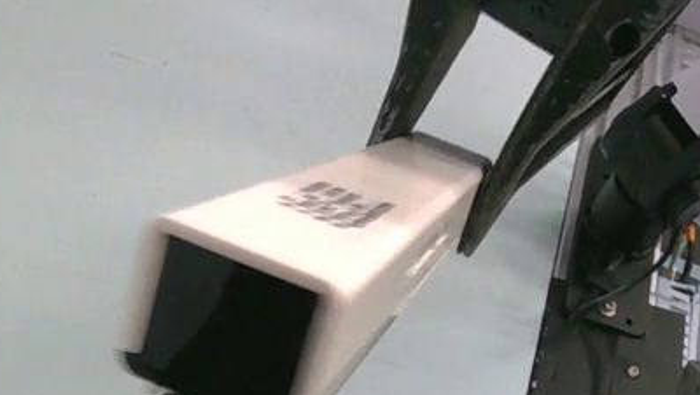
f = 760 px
The surface at column 413, row 41 is how far from the camera? Say it as you would aloud.

Twenty-two centimetres

In this picture, how far from the camera is the surface at column 303, row 81? Say it as you would aloud.

Sixty-nine centimetres

Which is closer to where the photo was taken from, the surface at column 651, row 179 or the surface at column 212, row 357?

The surface at column 212, row 357

What distance is there between the surface at column 247, row 109 and the surface at column 212, row 357? Say it as you would aloud.

Fifty-six centimetres

how far between the surface at column 622, row 282 and the surface at column 651, row 179
Say it as you would aloud.

Ten centimetres

Camera distance of the surface at column 608, row 257? Say it as you would aloud.

Sixty centimetres

